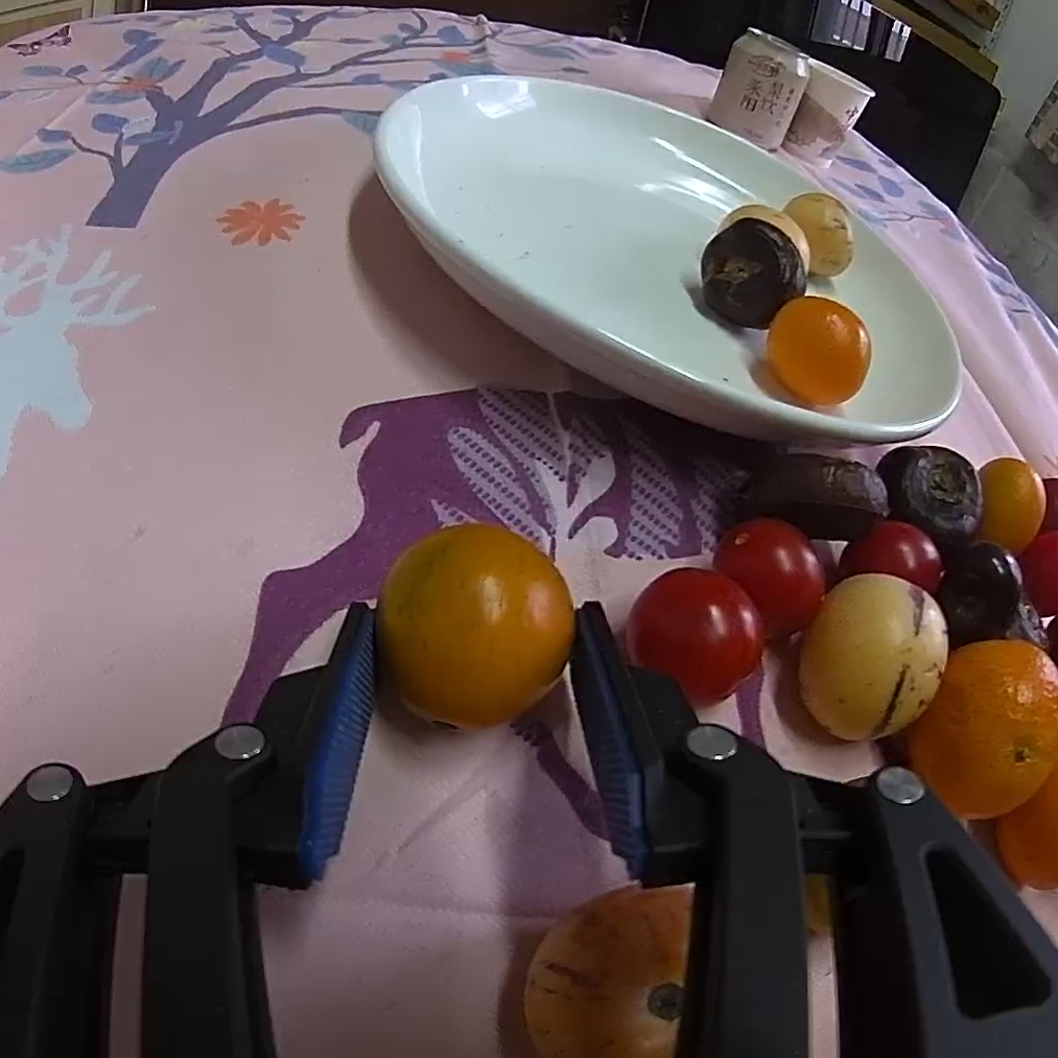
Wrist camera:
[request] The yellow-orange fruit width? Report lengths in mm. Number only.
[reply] 34
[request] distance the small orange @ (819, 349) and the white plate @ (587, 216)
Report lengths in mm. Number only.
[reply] 117
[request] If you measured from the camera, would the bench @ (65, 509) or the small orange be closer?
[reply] bench
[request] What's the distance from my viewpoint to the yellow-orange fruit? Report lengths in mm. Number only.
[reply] 103
